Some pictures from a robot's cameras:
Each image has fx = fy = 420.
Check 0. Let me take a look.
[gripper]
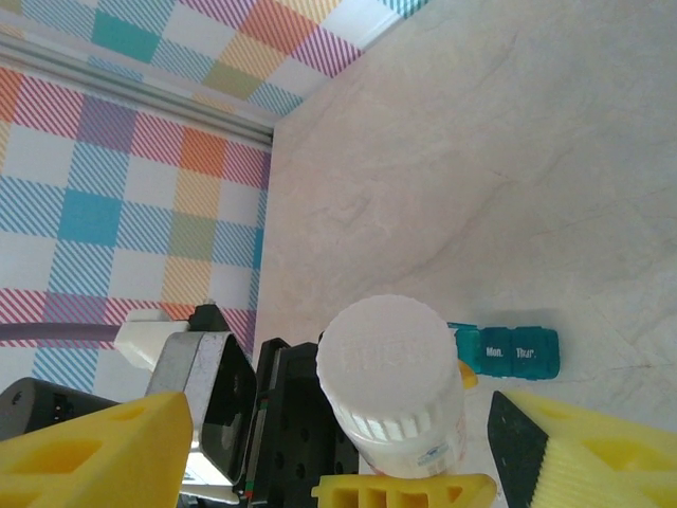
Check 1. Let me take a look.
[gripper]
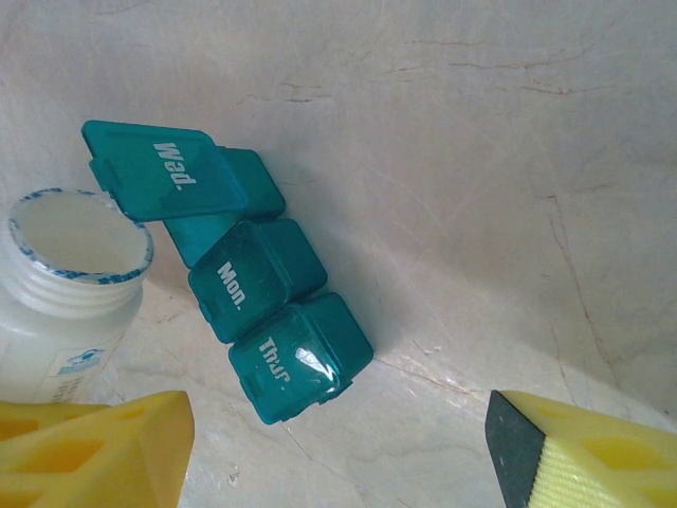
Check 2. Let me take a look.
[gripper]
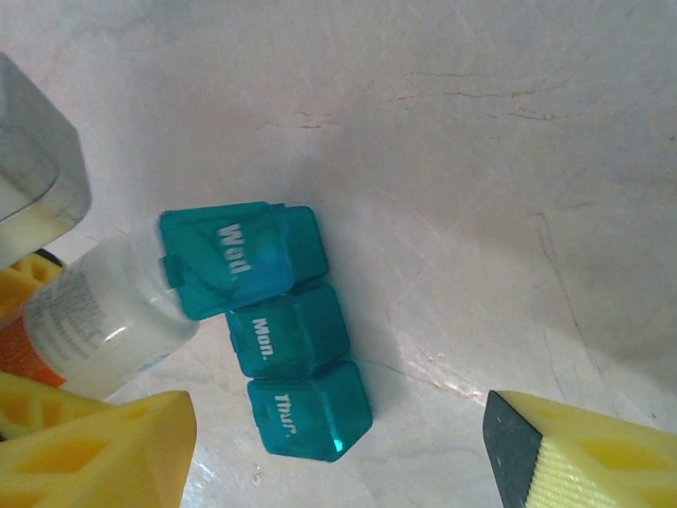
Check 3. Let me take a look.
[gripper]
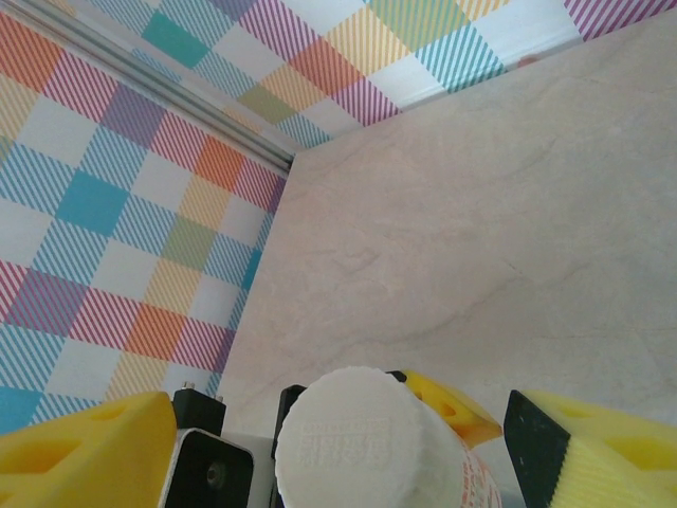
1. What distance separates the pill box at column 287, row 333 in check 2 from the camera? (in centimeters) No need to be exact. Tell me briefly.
About 14 centimetres from the camera.
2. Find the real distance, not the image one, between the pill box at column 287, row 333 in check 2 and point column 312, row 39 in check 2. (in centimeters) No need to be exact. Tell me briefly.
About 10 centimetres.
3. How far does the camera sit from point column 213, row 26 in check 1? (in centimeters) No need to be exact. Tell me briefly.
Around 15 centimetres.
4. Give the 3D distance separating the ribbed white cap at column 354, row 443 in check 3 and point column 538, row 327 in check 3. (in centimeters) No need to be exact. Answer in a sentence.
I get 32 centimetres.
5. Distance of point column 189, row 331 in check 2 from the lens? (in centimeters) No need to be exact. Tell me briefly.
Looks like 14 centimetres.
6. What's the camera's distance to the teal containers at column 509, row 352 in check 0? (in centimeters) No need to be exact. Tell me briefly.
Looks like 33 centimetres.
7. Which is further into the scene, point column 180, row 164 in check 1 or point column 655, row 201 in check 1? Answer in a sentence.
The farther one is point column 180, row 164 in check 1.
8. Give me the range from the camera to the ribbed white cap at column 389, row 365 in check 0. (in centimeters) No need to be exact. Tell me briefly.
Around 12 centimetres.
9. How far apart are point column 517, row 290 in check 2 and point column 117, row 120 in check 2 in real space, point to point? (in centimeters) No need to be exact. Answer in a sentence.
That's roughly 22 centimetres.
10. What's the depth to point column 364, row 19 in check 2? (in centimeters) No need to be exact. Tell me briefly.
13 centimetres.
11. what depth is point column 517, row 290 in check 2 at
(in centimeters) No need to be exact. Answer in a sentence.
The depth is 11 centimetres.
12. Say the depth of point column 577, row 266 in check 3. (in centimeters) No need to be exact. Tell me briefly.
36 centimetres, roughly.
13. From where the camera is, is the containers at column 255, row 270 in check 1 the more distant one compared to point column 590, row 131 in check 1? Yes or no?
Yes
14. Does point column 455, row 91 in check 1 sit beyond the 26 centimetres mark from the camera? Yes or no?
No
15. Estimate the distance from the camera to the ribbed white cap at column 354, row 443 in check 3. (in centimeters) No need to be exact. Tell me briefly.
Roughly 10 centimetres from the viewpoint.
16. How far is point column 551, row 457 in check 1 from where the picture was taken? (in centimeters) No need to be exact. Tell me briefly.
7 centimetres.
